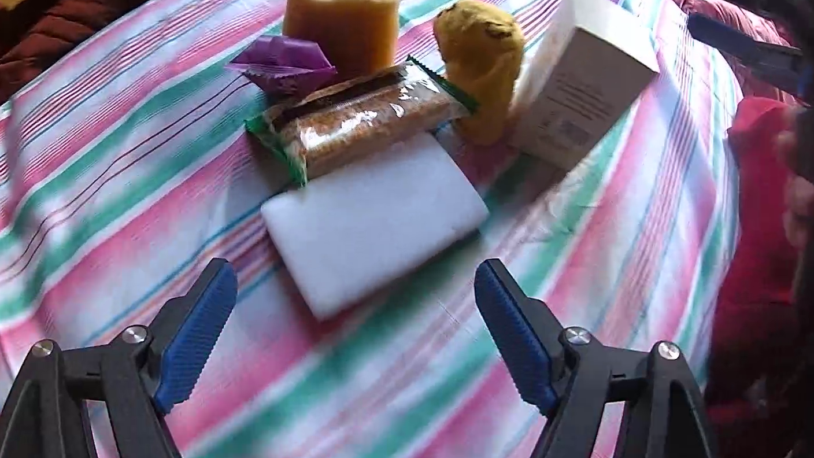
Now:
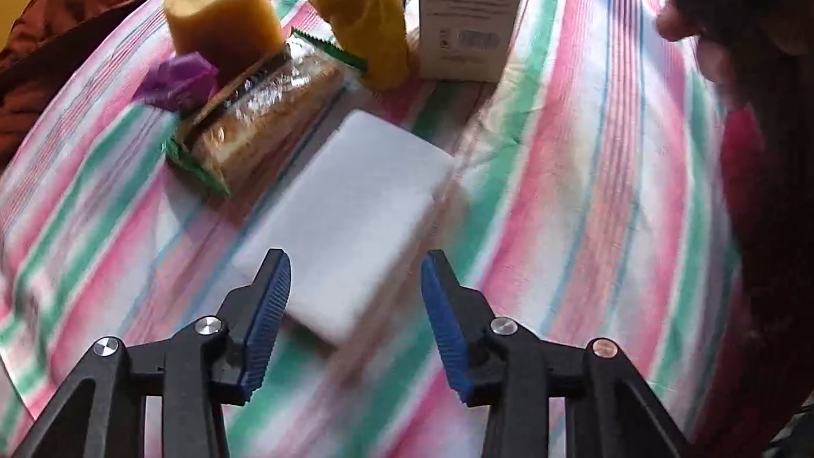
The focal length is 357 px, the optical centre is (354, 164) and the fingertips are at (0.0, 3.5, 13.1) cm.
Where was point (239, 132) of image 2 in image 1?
[335, 129]
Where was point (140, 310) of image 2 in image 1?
[176, 281]
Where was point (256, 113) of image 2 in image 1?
[358, 117]
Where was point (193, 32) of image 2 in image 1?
[314, 18]
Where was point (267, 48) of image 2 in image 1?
[377, 60]
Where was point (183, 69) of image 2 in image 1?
[298, 54]
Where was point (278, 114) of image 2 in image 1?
[382, 125]
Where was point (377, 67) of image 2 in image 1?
[481, 123]
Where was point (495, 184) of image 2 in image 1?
[543, 264]
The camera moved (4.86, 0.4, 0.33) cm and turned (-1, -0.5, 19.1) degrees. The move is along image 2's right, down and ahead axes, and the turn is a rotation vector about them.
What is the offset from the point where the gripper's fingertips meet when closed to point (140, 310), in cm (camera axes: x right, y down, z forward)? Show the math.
Match in image 1: (176, 281)
Lens distortion: too large to triangulate
Depth by eye ≈ 15.1 cm
Right of the camera ≈ -11.3 cm
Down from the camera ≈ 7.7 cm
Offset = (right, down, depth) - fingertips = (-11.3, 7.7, 15.1) - (0.0, 3.5, 13.1) = (-11.3, 4.2, 2.0) cm
Between the fingers? no
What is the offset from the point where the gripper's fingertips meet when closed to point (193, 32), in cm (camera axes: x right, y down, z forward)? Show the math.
Match in image 1: (314, 18)
Lens distortion: too large to triangulate
Depth by eye ≈ 18.5 cm
Right of the camera ≈ -9.5 cm
Down from the camera ≈ -7.8 cm
Offset = (right, down, depth) - fingertips = (-9.5, -7.8, 18.5) - (0.0, 3.5, 13.1) = (-9.5, -11.3, 5.4) cm
Between the fingers? no
